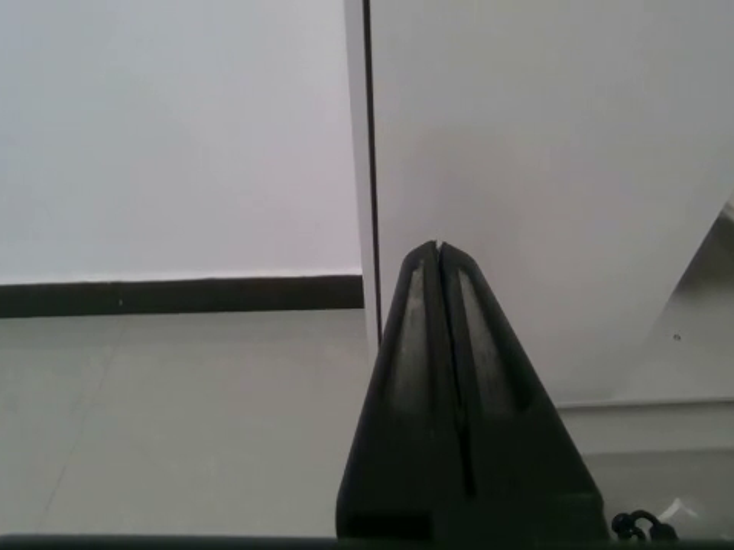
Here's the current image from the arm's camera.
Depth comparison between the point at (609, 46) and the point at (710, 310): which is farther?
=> the point at (710, 310)
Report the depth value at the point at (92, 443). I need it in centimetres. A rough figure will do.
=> about 72 centimetres
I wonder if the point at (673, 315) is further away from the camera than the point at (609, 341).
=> yes
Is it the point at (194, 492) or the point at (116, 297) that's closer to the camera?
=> the point at (194, 492)
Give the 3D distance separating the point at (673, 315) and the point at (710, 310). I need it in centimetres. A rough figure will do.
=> about 6 centimetres
